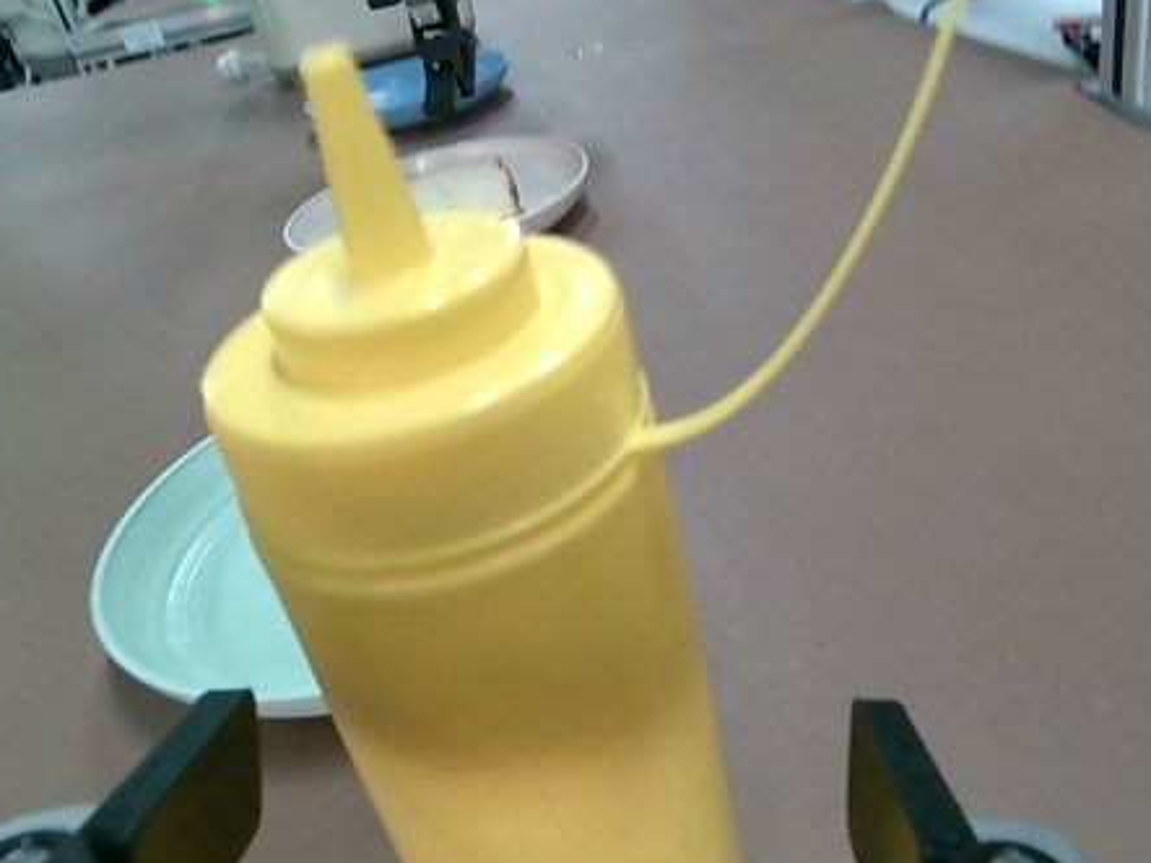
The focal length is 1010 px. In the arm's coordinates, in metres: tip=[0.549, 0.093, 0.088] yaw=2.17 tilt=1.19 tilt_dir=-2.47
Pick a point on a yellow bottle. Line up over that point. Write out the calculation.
Yellow bottle: at (430, 404)
Where the gripper would land: (563, 721)
Gap right in the picture ~ 0.000 m
Gap up in the picture ~ -0.014 m, after correcting for the viewing angle (in raw pixels, the point is above the landing spot)
Picture right, in the arm's axes = (cos(yaw), sin(yaw)) = (cos(2.17), sin(2.17)) = (-0.564, 0.826)
Picture up, in the arm's axes = (-sin(yaw), cos(yaw)) = (-0.826, -0.564)
Move = gap right * picture right + gap up * picture up = 0.000 * (-0.564, 0.826) + (-0.014) * (-0.826, -0.564) = (0.012, 0.008) m
New position = tip + move = (0.549, 0.093) + (0.012, 0.008) = (0.561, 0.101) m
Distance to move = sqrt(0.012**2 + 0.008**2) = 0.014 m
Lined up before moving (within 0.02 m)? 0.014 < 0.02, so yes
